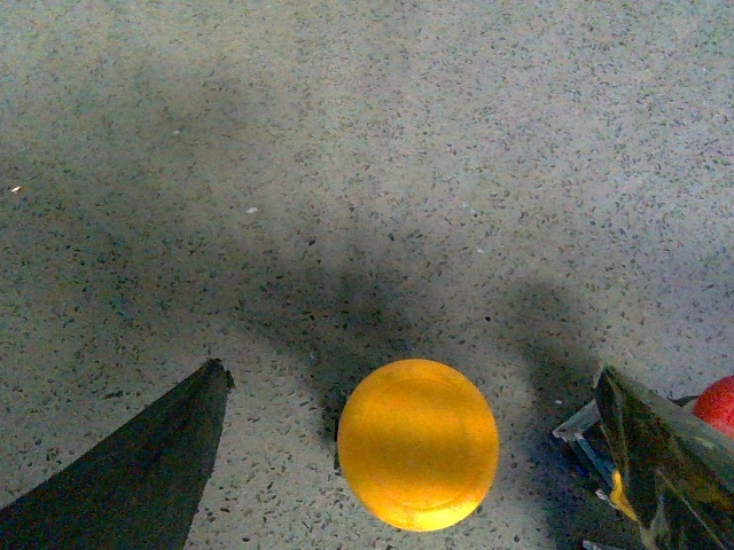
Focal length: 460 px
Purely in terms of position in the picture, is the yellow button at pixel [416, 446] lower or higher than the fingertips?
Lower.
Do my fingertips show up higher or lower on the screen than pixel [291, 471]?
Higher.
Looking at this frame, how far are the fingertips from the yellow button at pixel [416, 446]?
1.7 cm.
